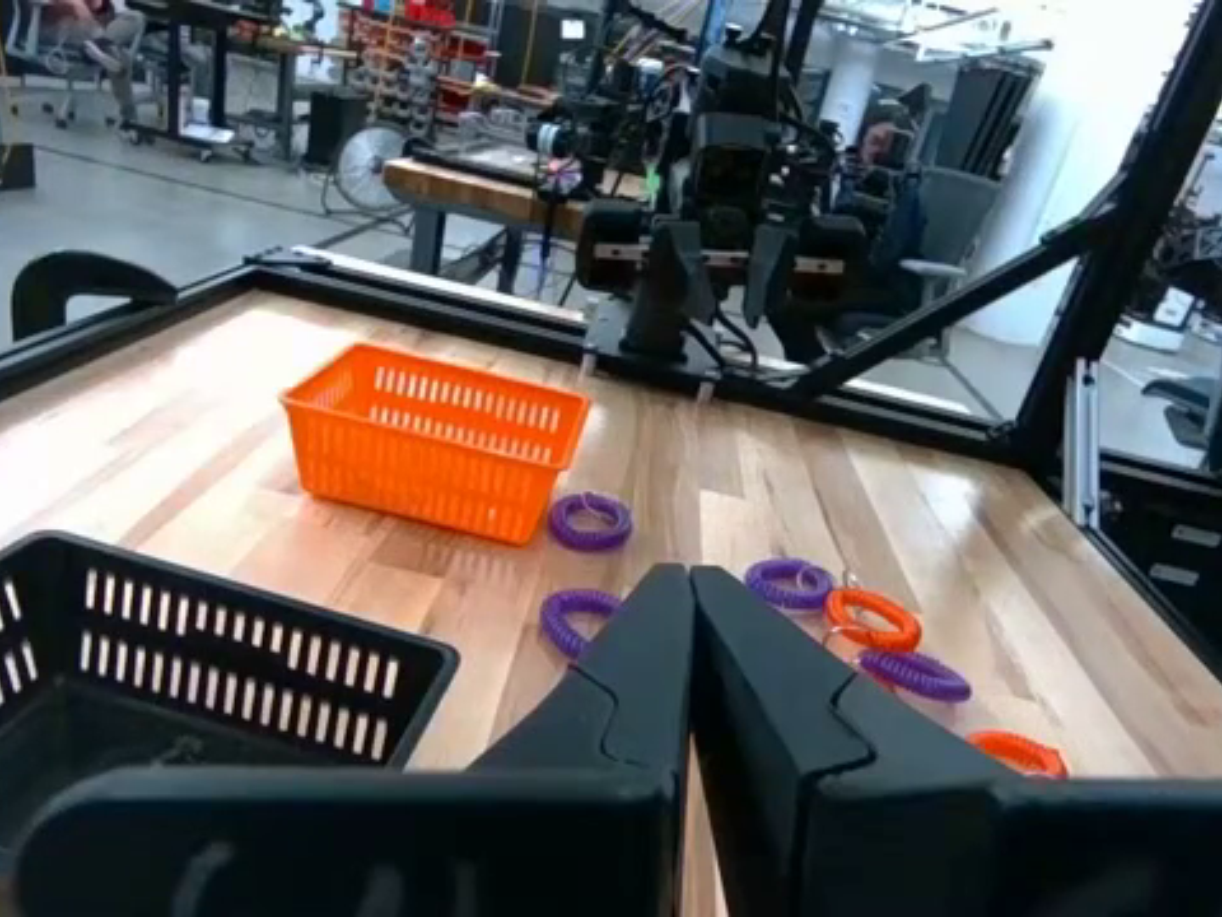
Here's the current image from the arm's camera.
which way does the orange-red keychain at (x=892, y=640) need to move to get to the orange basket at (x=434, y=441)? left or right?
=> Left
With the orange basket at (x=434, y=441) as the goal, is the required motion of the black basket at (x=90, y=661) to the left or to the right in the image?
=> Right
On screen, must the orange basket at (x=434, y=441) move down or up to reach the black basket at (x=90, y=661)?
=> Down
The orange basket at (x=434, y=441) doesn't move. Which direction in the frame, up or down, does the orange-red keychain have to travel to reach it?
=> Up
